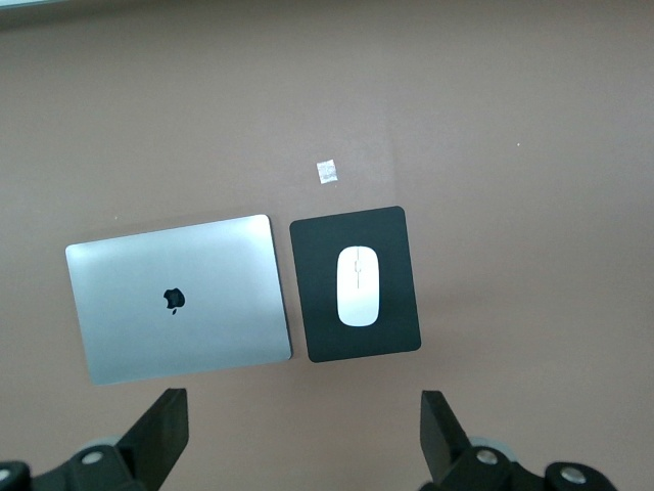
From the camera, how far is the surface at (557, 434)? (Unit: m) 0.566 m
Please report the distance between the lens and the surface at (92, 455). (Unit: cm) 10.5 cm
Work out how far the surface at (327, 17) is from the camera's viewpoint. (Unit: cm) 54.1 cm
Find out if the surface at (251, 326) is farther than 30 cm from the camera yes
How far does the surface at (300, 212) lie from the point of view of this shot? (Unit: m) 0.563 m
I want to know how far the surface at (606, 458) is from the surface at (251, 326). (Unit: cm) 54.4 cm
